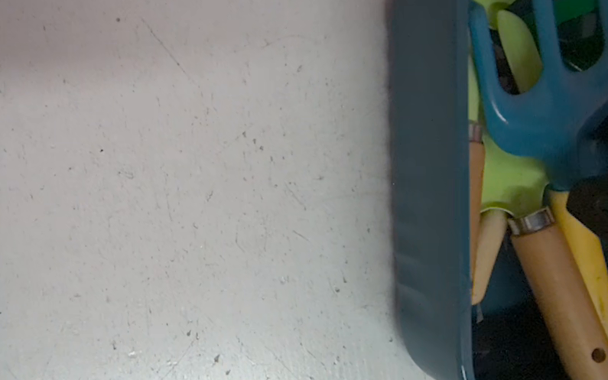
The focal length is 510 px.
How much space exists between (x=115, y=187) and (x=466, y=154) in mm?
156

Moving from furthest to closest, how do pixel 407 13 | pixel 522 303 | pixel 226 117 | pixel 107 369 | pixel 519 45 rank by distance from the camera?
1. pixel 522 303
2. pixel 519 45
3. pixel 407 13
4. pixel 226 117
5. pixel 107 369

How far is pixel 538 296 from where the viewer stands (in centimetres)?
30.9

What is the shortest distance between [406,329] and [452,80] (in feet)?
0.41

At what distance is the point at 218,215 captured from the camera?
0.25m

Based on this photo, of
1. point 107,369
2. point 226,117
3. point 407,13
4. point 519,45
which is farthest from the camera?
point 519,45

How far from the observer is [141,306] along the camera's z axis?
23.6 centimetres

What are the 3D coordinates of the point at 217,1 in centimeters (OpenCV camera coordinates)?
(-4.4, -8.5, 25.2)

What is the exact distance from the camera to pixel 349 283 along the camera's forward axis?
0.29 m

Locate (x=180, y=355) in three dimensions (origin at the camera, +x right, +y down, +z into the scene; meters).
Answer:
(-0.062, 0.078, 0.246)

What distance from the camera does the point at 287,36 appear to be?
270 mm

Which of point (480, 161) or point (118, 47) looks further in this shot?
point (480, 161)

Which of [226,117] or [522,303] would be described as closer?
[226,117]

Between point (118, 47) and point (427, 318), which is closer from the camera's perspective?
point (118, 47)

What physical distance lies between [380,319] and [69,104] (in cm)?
19.8

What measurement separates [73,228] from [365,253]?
0.513 feet

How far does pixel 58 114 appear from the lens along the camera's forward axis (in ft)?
0.71

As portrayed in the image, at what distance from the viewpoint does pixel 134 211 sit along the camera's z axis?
234 millimetres

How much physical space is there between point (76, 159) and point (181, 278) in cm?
7.4

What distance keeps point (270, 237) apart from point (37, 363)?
5.06 inches

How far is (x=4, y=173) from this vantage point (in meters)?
0.20

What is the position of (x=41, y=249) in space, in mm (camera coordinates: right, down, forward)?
(-120, 25, 213)

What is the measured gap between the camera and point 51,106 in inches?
8.47
